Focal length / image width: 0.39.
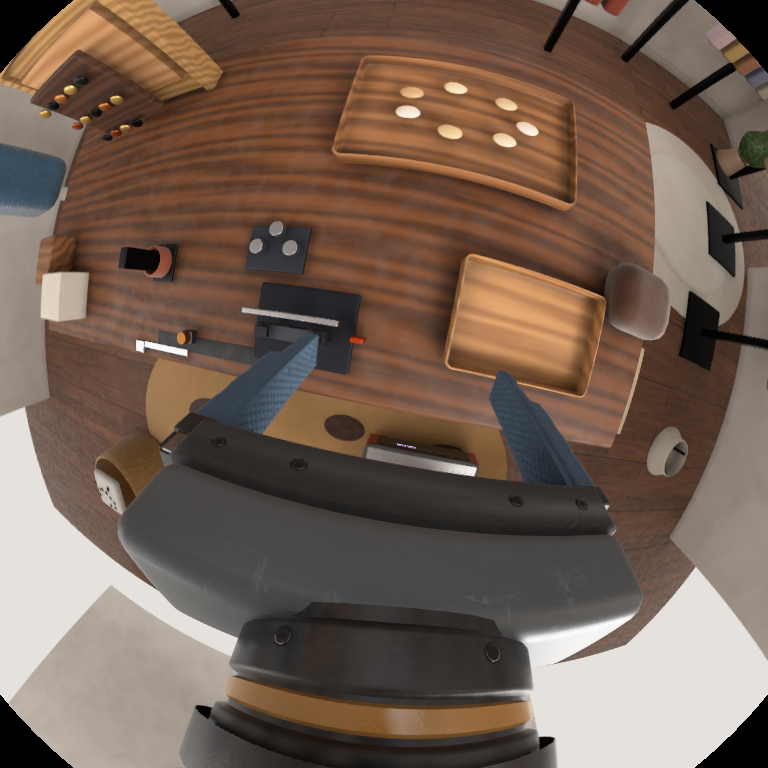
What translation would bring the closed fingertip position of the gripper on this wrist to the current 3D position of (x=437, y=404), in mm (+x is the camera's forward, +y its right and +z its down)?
(405, 95, 54)

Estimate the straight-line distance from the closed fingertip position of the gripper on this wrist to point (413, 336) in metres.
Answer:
0.39

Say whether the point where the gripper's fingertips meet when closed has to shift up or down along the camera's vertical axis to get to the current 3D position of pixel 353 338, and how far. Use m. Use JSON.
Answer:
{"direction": "up", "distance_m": 0.070}

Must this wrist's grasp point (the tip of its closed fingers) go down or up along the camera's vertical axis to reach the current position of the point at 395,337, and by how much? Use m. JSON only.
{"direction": "up", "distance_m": 0.081}

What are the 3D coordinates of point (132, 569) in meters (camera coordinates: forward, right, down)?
(2.220, -3.112, 2.296)

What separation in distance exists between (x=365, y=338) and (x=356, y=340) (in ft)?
0.11

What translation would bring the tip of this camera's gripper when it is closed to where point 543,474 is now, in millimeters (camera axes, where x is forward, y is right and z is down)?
(-94, 54, 52)

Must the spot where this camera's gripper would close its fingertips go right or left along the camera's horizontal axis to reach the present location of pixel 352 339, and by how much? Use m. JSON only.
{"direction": "left", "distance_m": 0.073}

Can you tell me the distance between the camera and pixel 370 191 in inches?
20.49

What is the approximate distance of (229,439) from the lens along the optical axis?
0.243 feet

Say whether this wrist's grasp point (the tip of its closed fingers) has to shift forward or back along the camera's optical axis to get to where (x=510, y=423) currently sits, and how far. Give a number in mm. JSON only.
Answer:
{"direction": "back", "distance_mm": 45}

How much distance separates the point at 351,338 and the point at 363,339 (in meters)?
0.02

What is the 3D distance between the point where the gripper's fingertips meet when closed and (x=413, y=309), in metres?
0.39

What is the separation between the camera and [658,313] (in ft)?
1.36

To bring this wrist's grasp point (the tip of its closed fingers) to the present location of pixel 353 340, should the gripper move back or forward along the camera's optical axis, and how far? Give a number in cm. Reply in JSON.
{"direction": "forward", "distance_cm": 32.3}

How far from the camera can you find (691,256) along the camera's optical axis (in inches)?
41.10

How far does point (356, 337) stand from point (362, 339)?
13 millimetres

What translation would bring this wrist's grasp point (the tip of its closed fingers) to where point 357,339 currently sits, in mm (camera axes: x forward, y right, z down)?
(322, -63, -68)

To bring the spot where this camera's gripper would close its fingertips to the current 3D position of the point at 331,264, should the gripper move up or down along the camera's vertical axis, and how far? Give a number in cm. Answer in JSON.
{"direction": "up", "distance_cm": 23.0}

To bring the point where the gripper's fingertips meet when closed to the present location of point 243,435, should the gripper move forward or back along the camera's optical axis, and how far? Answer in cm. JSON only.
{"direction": "back", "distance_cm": 13.0}
